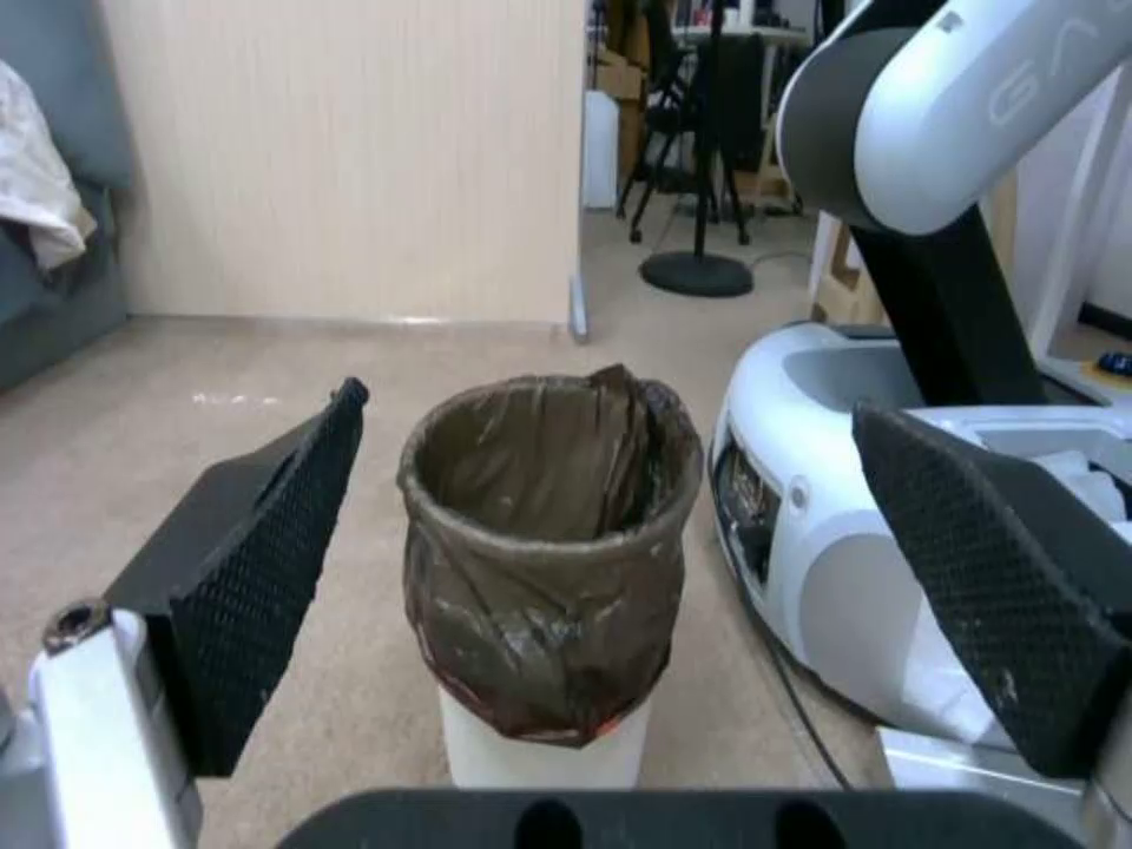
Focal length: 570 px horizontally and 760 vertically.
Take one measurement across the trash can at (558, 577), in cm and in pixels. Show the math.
Actual size ≈ 22.9 cm
Edge pixels: (403, 580), (682, 575)
Size in the image = √((682 - 403)² + (580 - 575)²) = 279 px
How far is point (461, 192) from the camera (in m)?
1.49
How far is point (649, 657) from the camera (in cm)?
45.6
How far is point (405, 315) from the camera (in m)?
1.57
